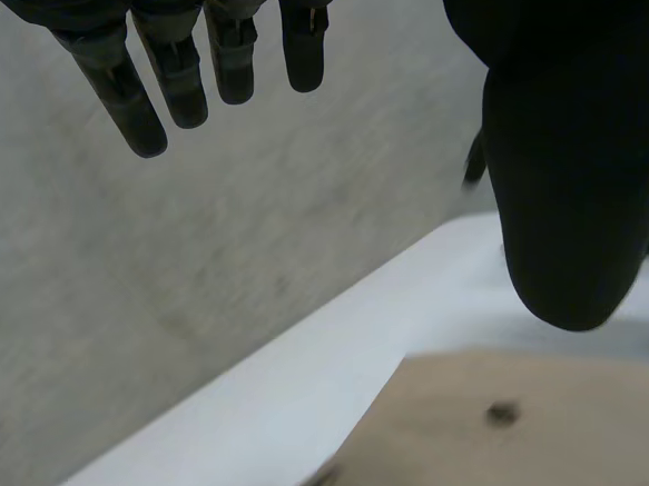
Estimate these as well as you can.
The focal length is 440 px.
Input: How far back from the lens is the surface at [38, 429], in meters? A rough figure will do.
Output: ~0.53 meters
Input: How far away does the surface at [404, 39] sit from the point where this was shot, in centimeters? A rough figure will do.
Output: ~93 centimeters
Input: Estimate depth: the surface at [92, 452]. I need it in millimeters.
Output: ~556 millimeters
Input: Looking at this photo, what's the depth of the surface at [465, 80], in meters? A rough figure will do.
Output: ~1.04 meters
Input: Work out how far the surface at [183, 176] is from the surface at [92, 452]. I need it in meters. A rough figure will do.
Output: ~0.40 meters
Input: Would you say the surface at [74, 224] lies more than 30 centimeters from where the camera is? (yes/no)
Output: yes
